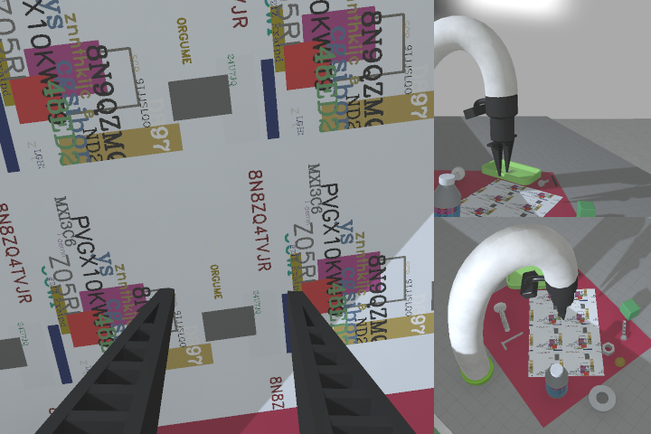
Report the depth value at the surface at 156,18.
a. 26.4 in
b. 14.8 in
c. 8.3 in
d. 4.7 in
c
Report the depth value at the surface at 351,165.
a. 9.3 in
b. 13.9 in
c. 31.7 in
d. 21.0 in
a
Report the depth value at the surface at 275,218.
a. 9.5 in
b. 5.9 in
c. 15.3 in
a
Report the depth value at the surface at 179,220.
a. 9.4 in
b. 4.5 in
a
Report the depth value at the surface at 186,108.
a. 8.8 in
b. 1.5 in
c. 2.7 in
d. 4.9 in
a
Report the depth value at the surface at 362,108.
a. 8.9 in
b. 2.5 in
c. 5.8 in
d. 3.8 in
a
